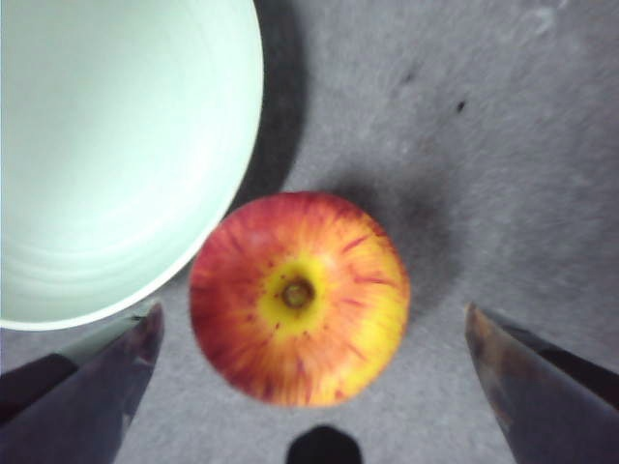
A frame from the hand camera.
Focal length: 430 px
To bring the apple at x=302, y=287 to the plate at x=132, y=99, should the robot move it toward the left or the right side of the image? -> Left
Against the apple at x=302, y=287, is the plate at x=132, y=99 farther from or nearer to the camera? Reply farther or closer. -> Farther
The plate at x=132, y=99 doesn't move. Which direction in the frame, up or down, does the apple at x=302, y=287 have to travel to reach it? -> Up
